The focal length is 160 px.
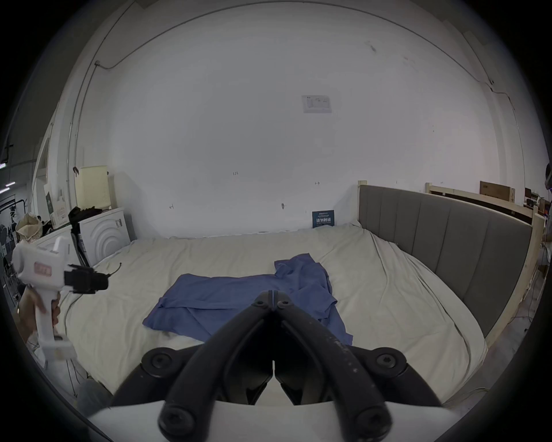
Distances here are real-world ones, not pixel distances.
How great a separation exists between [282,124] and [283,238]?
831 mm

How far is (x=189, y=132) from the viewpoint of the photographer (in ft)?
3.59

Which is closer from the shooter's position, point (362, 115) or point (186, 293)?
point (186, 293)

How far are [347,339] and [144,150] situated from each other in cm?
190.3

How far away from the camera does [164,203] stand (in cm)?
125.0

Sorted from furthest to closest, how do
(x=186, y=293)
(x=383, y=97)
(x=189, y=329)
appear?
(x=383, y=97)
(x=186, y=293)
(x=189, y=329)

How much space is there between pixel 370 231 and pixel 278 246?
591mm

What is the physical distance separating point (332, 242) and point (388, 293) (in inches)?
18.63

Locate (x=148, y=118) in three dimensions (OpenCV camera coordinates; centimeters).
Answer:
(-122.9, -99.3, 104.0)

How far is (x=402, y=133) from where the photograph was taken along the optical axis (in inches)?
40.20

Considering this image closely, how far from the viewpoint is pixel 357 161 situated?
3.683 feet

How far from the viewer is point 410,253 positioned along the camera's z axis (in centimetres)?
53.3

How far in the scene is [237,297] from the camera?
499 millimetres

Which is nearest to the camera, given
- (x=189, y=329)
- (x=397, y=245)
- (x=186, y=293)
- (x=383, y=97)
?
(x=189, y=329)

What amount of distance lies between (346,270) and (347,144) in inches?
38.18

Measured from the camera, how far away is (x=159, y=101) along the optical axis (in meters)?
1.00

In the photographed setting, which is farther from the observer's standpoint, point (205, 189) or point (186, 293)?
point (205, 189)

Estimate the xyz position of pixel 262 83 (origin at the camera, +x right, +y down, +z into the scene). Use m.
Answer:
(-0.108, -1.085, 0.983)

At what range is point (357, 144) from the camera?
1.09m

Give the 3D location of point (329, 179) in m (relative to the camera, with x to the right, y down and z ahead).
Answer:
(0.401, -0.314, 1.168)

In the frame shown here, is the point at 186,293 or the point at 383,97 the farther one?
the point at 383,97

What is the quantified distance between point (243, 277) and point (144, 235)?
4.702ft

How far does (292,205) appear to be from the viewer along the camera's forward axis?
1.23m
